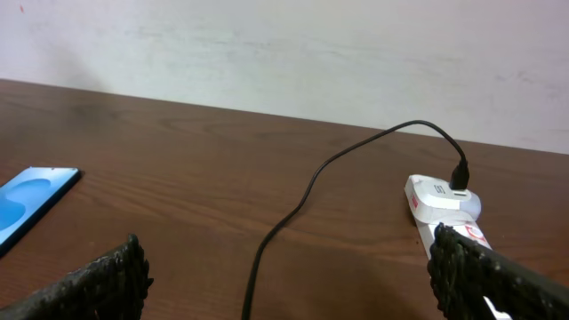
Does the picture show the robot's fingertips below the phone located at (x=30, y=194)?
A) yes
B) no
A) yes

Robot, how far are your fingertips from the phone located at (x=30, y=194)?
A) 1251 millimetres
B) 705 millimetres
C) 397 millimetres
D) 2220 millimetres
C) 397 millimetres

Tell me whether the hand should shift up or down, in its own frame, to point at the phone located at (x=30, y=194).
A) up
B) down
B) down

